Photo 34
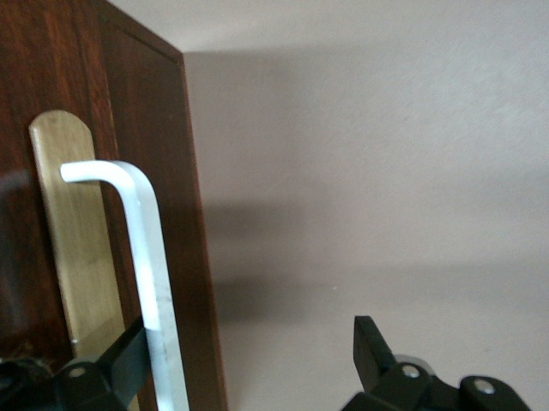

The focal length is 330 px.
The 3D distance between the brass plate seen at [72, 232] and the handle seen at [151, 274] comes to 1.6 in.
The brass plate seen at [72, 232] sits 5.4 in from the camera.
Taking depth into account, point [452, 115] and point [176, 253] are 8.8 in apart.
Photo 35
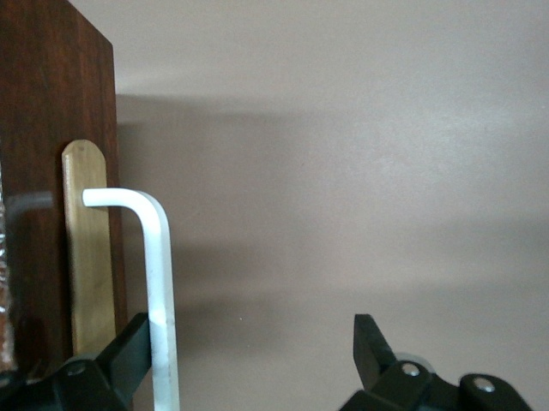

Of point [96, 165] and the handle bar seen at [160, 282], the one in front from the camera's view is the handle bar seen at [160, 282].
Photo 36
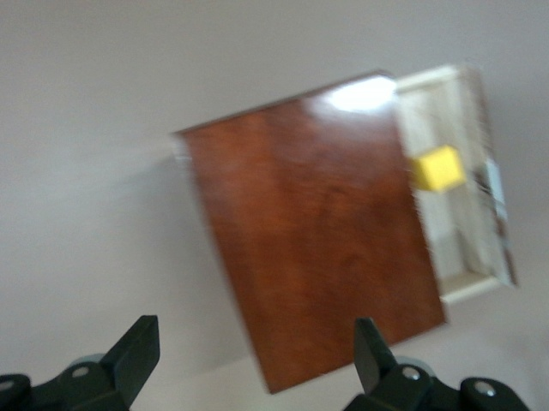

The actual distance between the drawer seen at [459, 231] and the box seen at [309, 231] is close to 16.7 in.
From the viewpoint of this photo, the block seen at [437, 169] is 22.9 in away.
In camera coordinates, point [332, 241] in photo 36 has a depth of 15.9 in.
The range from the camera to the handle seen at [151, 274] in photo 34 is 5.1 in.
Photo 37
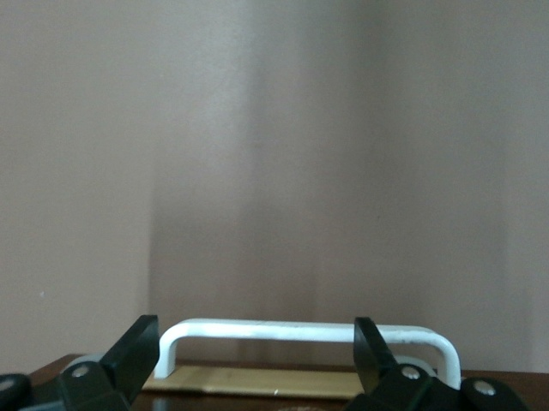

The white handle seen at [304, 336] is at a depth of 8.2 in.
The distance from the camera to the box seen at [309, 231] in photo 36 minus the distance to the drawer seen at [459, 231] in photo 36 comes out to -10.5 in.
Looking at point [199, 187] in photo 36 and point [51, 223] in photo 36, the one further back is point [51, 223] in photo 36.
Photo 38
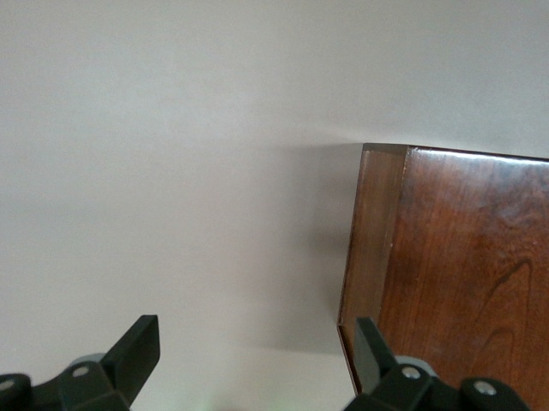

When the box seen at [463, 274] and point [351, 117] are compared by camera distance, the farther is point [351, 117].
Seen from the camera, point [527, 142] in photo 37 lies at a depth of 12.8 in.
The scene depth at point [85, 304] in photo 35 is 5.6 in.
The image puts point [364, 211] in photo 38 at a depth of 20.1 in.
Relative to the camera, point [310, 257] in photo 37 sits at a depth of 13.1 in.
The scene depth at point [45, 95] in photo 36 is 21.0 in.
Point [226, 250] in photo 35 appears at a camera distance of 11.3 in.
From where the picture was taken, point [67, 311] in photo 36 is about 22.9 in away.
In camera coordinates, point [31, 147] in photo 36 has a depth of 21.3 in.
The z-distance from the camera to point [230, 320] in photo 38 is 25.2 in.
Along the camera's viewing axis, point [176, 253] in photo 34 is 9.2 in out.
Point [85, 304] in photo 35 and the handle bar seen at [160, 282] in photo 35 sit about 1.4 in from each other.
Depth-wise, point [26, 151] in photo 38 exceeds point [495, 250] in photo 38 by 8.1 in.
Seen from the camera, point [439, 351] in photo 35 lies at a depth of 11.0 in.
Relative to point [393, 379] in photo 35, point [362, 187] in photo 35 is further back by 7.0 in.
